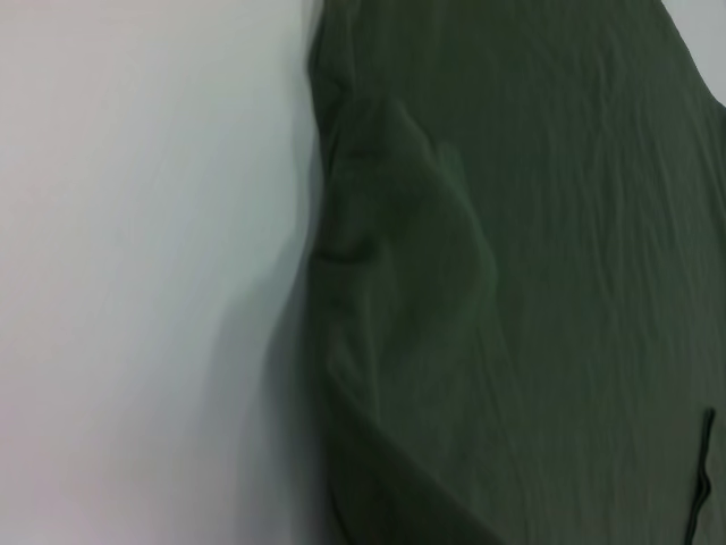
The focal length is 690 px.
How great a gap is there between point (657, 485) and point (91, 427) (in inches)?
13.03

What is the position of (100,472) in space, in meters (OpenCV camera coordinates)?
(-0.059, 0.046, 0.163)

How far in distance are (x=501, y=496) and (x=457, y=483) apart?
0.100 ft

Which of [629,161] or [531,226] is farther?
[629,161]

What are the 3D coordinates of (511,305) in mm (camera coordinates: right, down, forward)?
(71, 14, 316)

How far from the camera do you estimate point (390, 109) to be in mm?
248

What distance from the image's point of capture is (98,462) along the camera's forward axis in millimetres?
163

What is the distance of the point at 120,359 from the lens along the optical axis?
0.173m

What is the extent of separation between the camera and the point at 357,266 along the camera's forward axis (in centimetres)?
23.4

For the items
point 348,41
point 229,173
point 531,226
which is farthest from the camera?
point 531,226

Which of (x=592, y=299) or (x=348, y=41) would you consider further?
(x=592, y=299)

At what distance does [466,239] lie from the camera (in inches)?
10.43

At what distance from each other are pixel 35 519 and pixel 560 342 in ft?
0.848

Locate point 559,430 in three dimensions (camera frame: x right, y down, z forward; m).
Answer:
(0.094, 0.072, 0.321)

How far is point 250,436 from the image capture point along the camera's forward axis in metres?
0.196

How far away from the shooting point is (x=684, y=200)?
559 millimetres

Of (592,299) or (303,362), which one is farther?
(592,299)

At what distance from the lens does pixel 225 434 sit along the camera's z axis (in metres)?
0.190

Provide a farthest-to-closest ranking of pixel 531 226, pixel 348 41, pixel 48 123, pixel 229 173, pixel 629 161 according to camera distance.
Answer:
pixel 629 161
pixel 531 226
pixel 348 41
pixel 229 173
pixel 48 123

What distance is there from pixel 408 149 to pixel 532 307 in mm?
123

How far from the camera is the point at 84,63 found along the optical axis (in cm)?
18.5

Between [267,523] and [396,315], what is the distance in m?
0.082

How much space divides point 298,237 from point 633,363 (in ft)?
0.843
